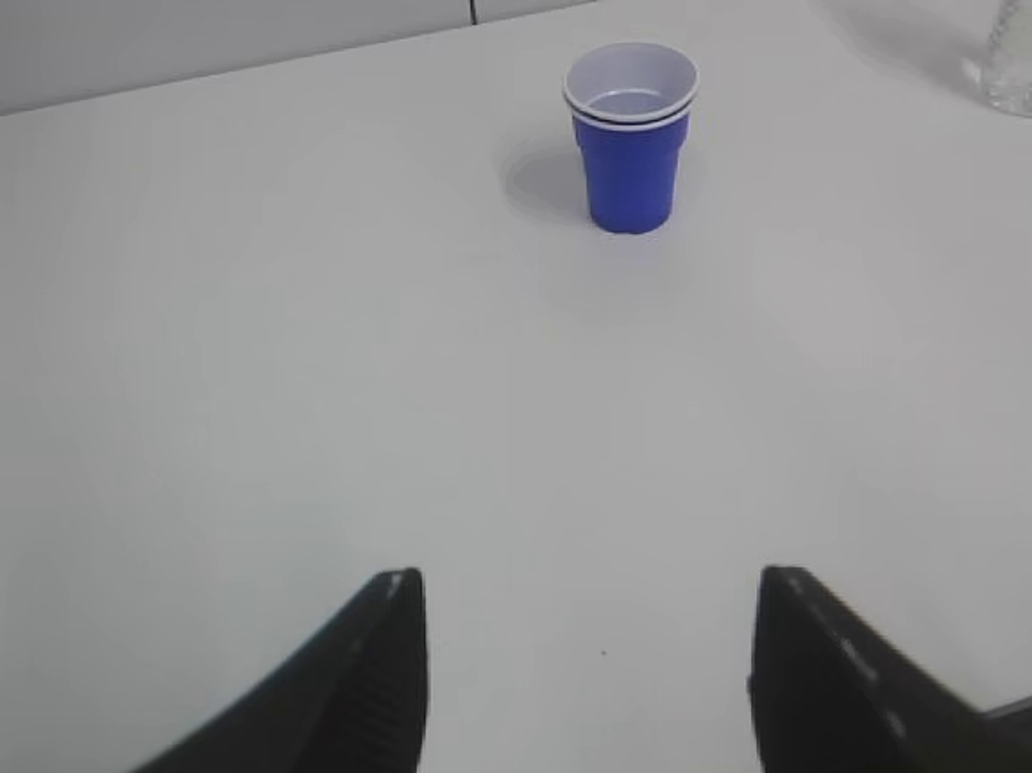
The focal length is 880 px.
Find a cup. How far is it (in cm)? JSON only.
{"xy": [632, 133], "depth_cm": 45.5}
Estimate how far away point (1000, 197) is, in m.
0.522
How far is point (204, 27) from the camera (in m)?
0.626
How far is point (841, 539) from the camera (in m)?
0.387
